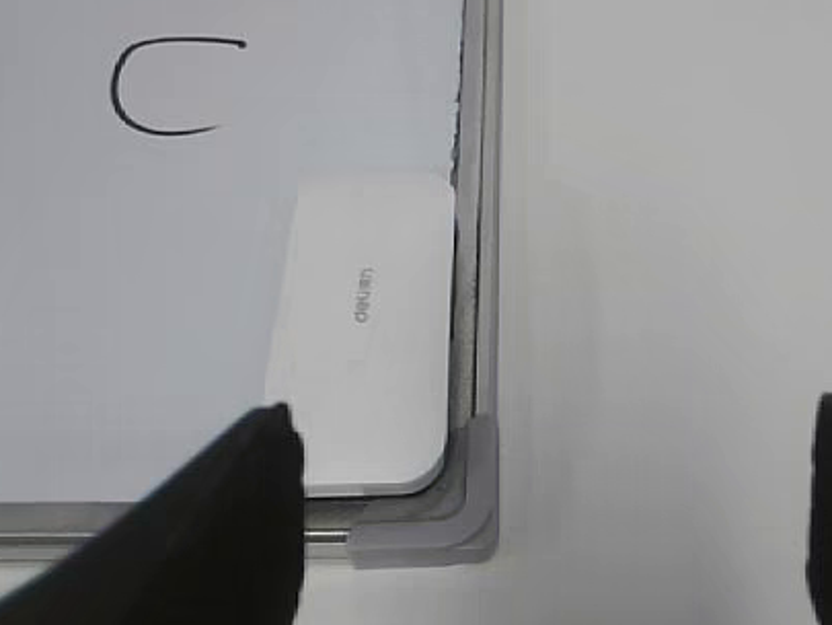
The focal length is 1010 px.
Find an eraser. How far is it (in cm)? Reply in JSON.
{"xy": [366, 327], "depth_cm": 35.1}
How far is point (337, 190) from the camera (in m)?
0.395
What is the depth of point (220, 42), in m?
0.472
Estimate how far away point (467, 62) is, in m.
0.468
